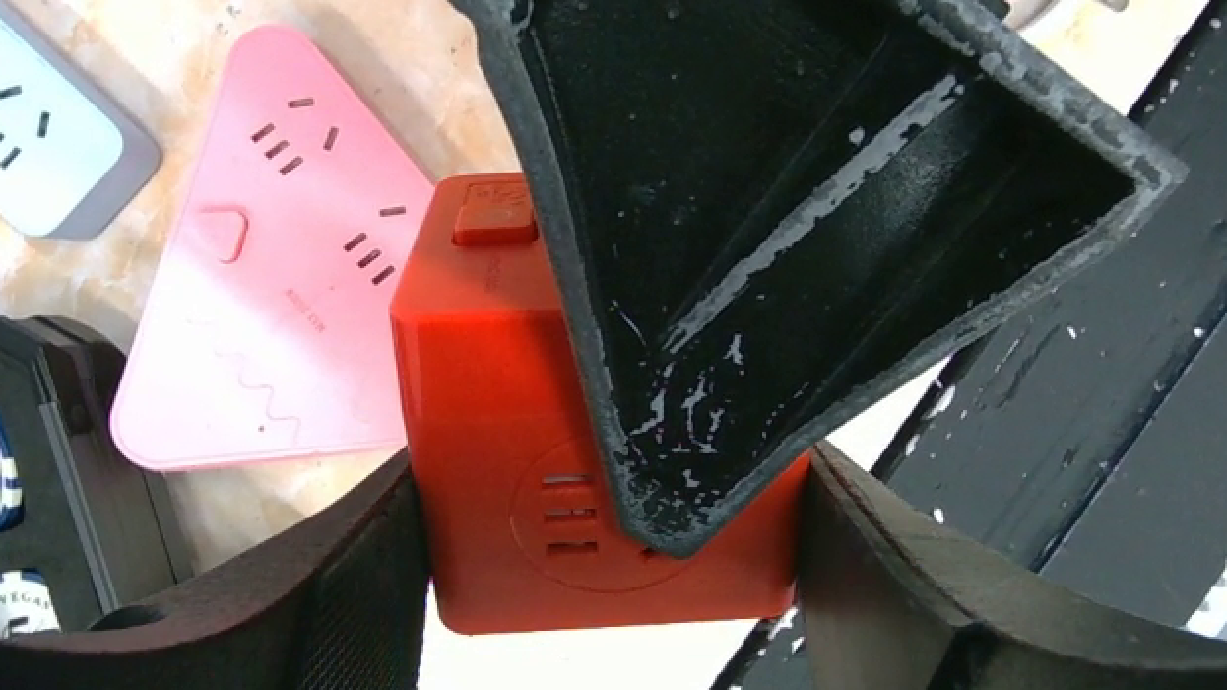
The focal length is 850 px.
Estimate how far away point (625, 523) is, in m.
0.115
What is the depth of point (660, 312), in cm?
9.8
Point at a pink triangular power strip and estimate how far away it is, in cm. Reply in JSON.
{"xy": [257, 381], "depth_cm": 24.2}
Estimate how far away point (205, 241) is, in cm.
24.2
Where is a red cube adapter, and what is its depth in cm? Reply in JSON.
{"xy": [542, 568], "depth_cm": 12.9}
